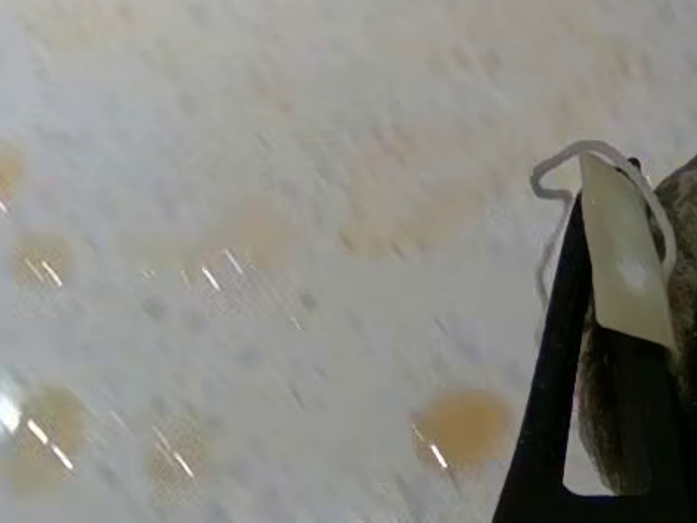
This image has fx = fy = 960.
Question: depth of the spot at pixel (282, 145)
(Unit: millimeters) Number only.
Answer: 197

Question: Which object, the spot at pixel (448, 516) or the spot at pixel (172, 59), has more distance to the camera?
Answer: spot at pixel (172, 59)

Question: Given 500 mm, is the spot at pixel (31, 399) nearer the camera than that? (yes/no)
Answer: Yes

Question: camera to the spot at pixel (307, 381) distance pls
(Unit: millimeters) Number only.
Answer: 171

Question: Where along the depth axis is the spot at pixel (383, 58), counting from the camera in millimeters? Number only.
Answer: 201

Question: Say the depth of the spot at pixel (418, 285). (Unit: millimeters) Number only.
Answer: 174

